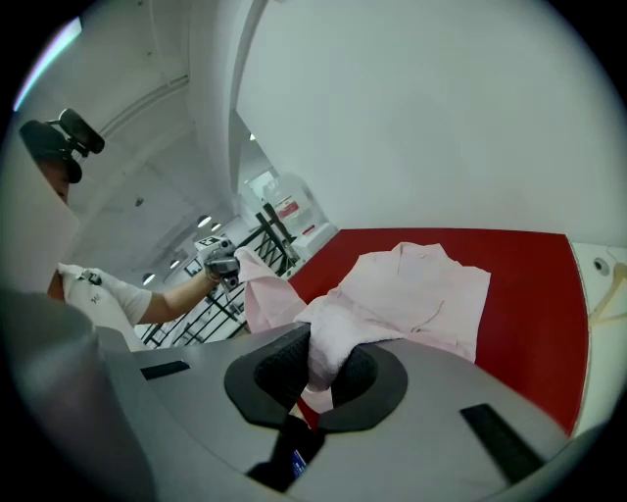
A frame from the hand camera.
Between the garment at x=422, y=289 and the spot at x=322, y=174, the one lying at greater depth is the spot at x=322, y=174.
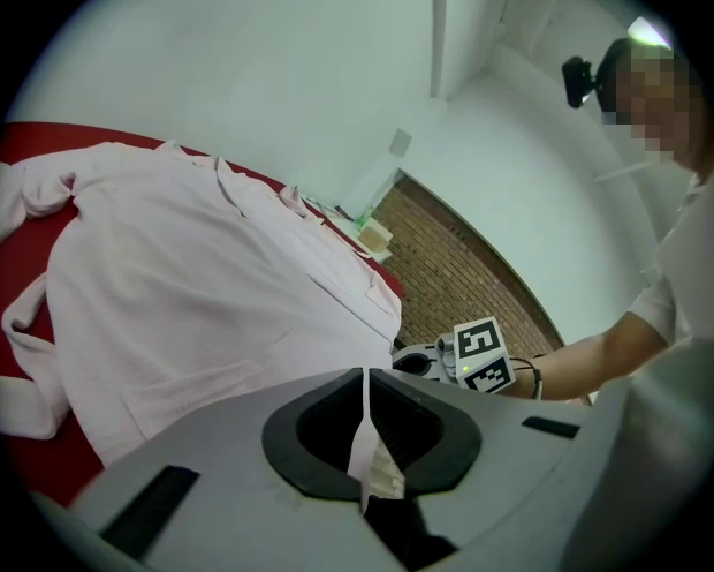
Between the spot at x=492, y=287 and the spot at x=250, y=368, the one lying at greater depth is the spot at x=492, y=287.
